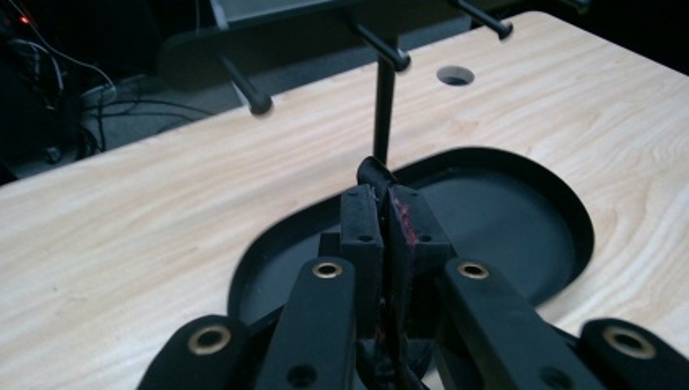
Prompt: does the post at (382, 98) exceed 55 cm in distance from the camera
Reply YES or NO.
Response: NO

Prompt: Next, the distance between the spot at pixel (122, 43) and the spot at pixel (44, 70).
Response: 30.2 cm

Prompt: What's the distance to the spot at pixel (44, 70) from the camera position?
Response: 133.8 cm

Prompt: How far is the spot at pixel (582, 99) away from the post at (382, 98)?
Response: 33.7 cm

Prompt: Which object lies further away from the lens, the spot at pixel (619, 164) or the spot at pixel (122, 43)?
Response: the spot at pixel (122, 43)

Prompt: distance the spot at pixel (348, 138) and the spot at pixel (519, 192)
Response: 18.3 cm

